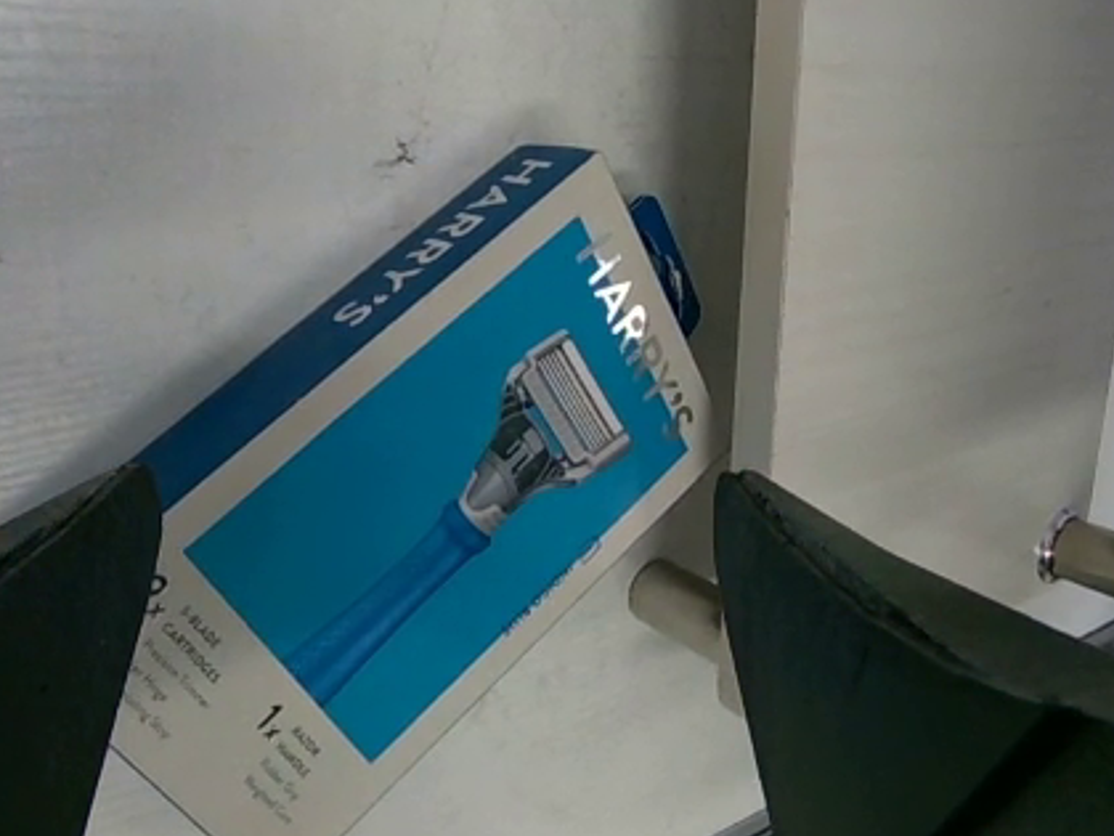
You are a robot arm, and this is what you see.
1. Longest visible extent of the blue-and-white box at pixel column 412, row 481, in centimeters? No need to be exact. Tell me briefly.
Around 19 centimetres long.
2. depth of the blue-and-white box at pixel column 412, row 481
Give it in centimeters. No need to be exact. Tell me briefly.
27 centimetres or so.
